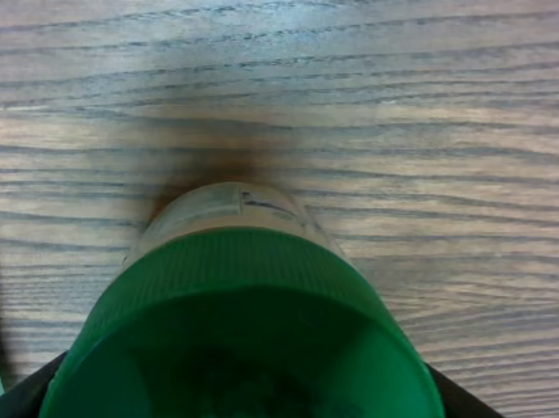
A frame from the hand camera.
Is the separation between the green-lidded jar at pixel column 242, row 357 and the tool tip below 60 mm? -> yes
